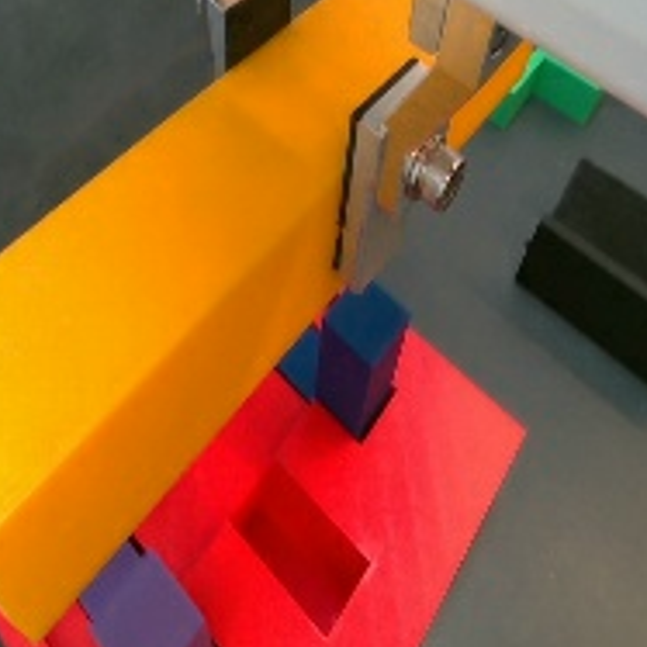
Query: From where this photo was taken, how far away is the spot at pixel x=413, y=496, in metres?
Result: About 0.280 m.
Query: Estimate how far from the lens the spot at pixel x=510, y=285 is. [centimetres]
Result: Looks like 41.4 cm.
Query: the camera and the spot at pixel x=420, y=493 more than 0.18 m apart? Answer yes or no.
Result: yes
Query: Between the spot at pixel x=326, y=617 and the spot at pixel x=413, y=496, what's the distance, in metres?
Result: Estimated: 0.068 m.
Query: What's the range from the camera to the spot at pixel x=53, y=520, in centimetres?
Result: Around 9.9 cm.
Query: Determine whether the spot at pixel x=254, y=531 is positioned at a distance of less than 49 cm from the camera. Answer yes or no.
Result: yes
